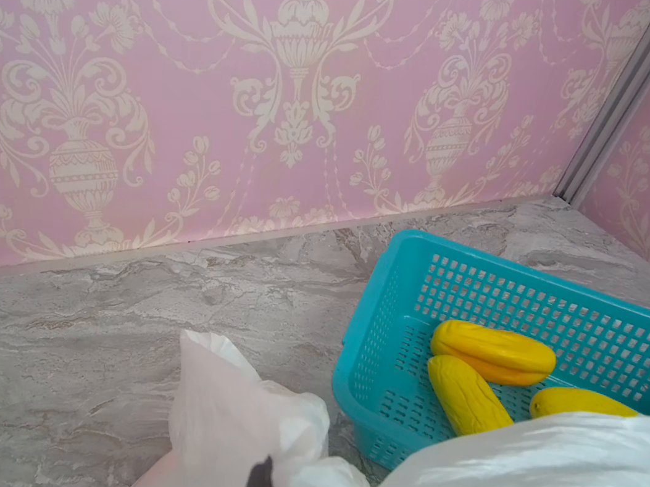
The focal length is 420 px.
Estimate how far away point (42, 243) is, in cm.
58.8
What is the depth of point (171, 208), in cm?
61.8
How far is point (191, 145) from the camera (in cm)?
57.1
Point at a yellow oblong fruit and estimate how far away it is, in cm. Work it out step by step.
Location: (475, 411)
Edge pixels: (443, 407), (486, 382)
Apparent span = √((486 − 443)² + (407 − 382)²) = 50 px
Physical span ≈ 5.1 cm
Depth = focal length × physical span / apparent span = 420 × 5.1 / 50 = 42.8 cm
